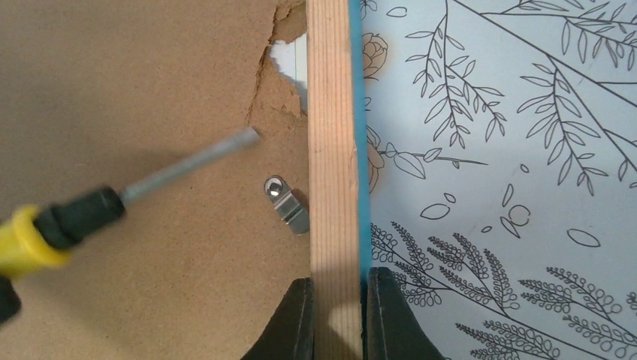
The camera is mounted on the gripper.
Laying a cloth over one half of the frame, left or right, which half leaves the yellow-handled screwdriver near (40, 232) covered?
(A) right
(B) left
(B)
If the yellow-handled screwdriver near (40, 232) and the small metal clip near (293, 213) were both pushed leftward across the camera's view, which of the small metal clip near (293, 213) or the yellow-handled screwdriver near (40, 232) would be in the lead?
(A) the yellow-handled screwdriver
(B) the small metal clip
(A)
